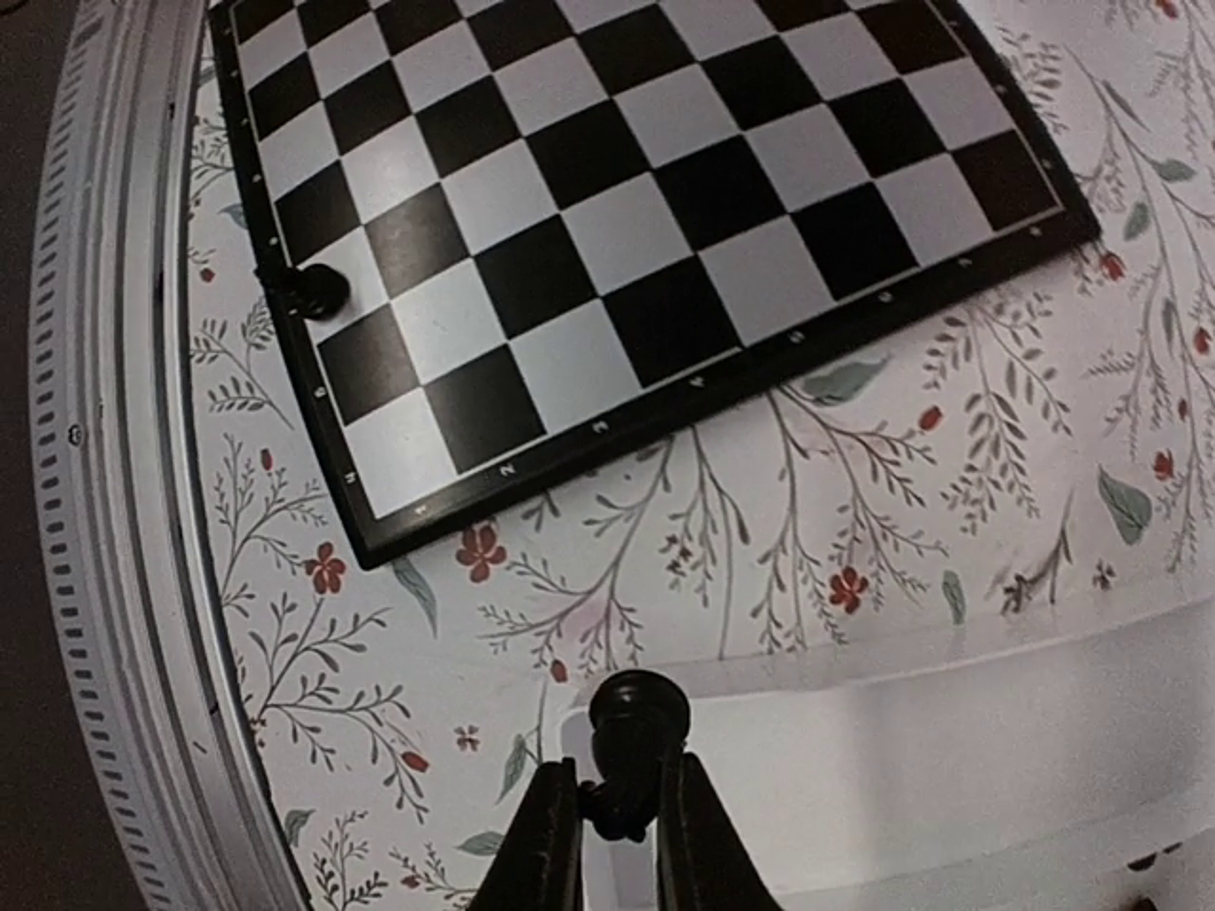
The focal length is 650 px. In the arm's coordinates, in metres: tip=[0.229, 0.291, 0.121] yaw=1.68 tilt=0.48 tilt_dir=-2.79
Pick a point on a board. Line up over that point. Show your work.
Board: at (604, 217)
Where the gripper would land: (659, 621)
Offset right in the image ≈ -0.012 m
Offset up in the image ≈ 0.128 m
Image right, in the arm's axes = (cos(yaw), sin(yaw)) = (cos(1.68), sin(1.68)) = (-0.109, 0.994)
Image up, in the arm's axes = (-sin(yaw), cos(yaw)) = (-0.994, -0.109)
Move = offset right × image right + offset up × image up = -0.012 × (-0.109, 0.994) + 0.128 × (-0.994, -0.109) = (-0.126, -0.026) m
Target = tip + move = (0.229, 0.291) + (-0.126, -0.026) = (0.103, 0.265) m
Length of the move = √((-0.126)² + (-0.026)²) = 0.129 m
Already lined up (within 0.02 m)? 0.129 ≥ 0.02, so no
